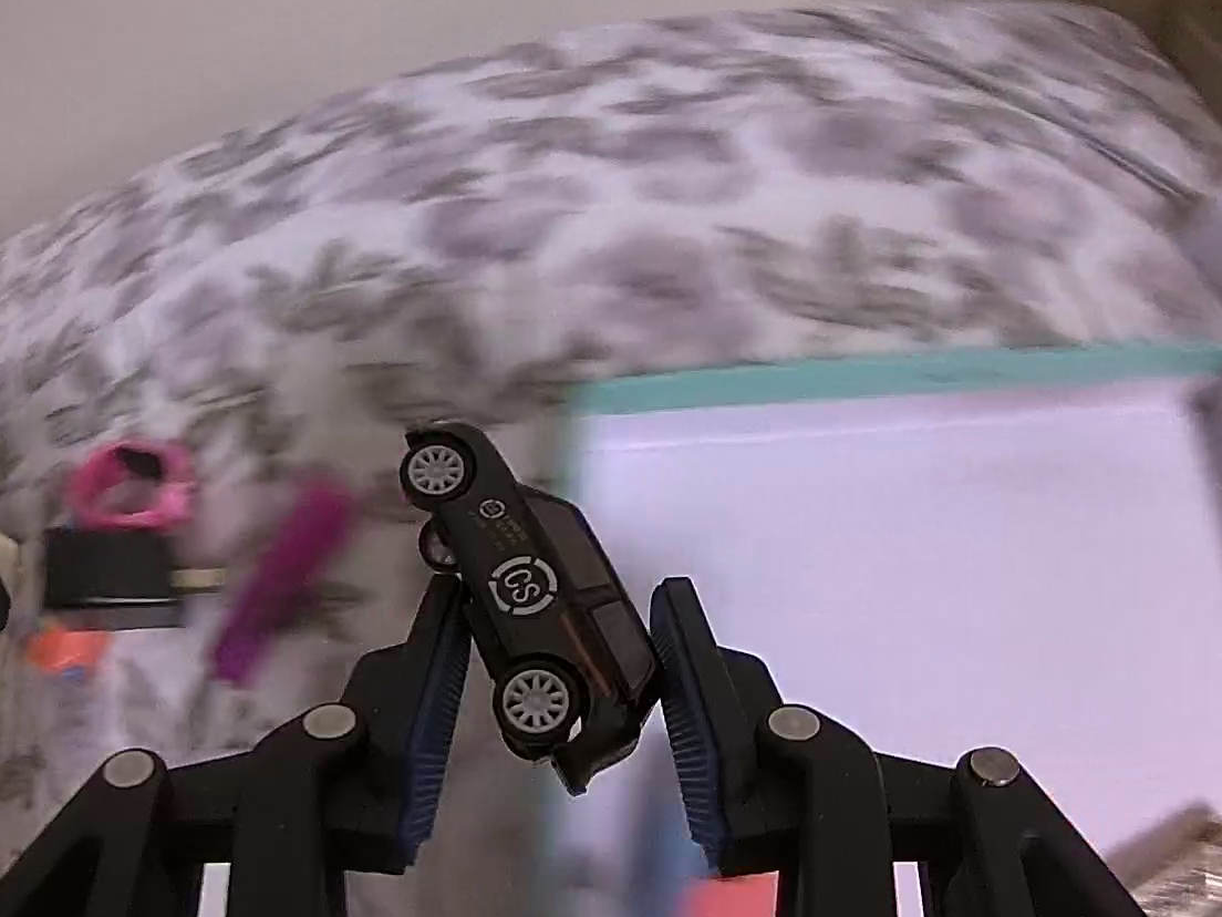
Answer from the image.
Q1. Rebuilding this photo as paper cutout layers, should the black toy car be placed behind the pink watch?
A1. No.

Q2. If the aim is to nudge the black toy car so it ends up nearer the pink watch, should the gripper contact the black toy car on its right or left side from the camera's perspective?
A2. Right.

Q3. Is it wrong to say the pink watch isn't to the right of the black toy car?
A3. No.

Q4. If two balls were rolled at equal speed straight from the camera, one to the pink watch and one to the black toy car, which object would be hit first, the pink watch or the black toy car?
A4. The black toy car.

